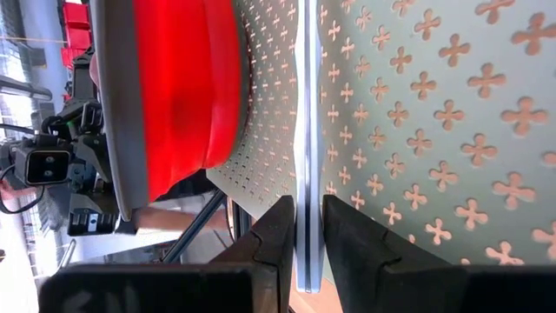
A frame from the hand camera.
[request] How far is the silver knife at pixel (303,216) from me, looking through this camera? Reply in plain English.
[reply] The range from the camera to the silver knife at pixel (303,216) is 10.2 centimetres.
